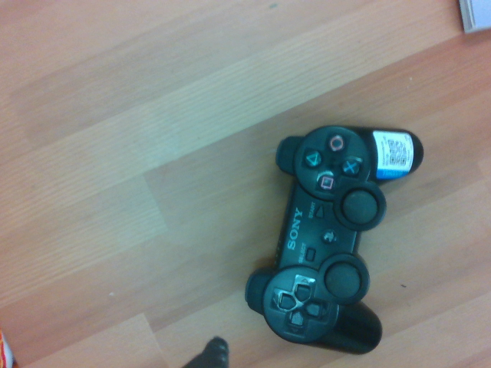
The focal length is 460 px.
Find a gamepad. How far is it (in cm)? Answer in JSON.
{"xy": [308, 297], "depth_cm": 25.6}
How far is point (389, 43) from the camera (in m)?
0.30
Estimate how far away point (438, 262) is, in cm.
30.1
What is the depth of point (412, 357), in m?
0.30
